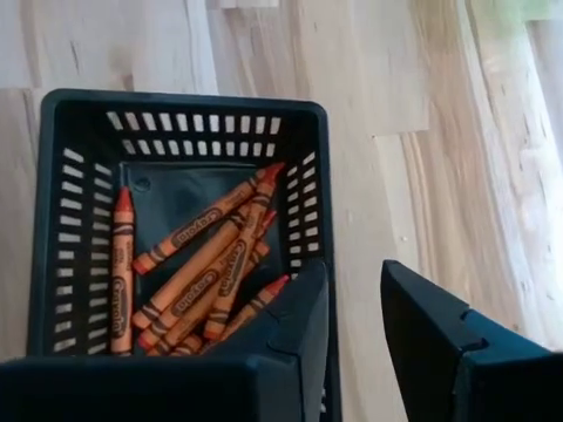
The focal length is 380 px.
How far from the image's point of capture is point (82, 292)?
0.171 m

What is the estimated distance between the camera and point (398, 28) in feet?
0.796

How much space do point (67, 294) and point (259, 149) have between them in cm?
10.7

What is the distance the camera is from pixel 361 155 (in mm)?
227

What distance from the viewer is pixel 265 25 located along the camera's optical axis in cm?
23.1

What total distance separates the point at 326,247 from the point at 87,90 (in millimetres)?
115

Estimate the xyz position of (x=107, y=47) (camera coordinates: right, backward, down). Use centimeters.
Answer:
(-9.4, -21.7, -8.9)

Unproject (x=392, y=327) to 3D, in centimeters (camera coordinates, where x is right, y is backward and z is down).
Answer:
(2.7, -9.0, 2.8)

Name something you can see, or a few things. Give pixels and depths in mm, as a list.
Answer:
- black basket (182, 106): 165 mm

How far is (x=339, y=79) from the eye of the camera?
0.232 m

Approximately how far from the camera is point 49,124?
15.4 cm

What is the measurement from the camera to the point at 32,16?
8.45 inches

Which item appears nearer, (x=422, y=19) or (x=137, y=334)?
(x=137, y=334)

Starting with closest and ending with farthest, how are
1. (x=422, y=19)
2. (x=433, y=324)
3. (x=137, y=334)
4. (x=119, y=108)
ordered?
(x=433, y=324) → (x=119, y=108) → (x=137, y=334) → (x=422, y=19)

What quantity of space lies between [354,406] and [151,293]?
0.406ft

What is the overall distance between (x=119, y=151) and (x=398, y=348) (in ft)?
0.539

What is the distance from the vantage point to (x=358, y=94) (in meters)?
0.232

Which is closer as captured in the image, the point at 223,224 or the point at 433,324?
the point at 433,324
